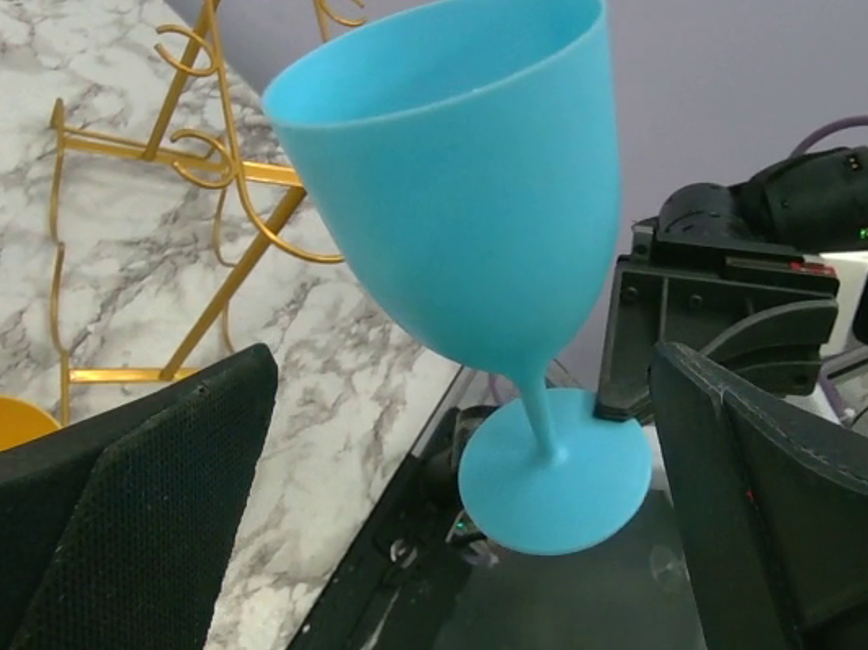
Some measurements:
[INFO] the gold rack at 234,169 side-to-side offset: Left: 0.126 m.
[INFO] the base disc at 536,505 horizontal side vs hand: Right.
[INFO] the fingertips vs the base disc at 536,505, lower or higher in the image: Higher.
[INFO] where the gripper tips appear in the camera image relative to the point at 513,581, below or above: Above.
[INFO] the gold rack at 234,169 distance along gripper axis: 0.176 m.
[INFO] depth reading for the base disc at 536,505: 0.230 m.
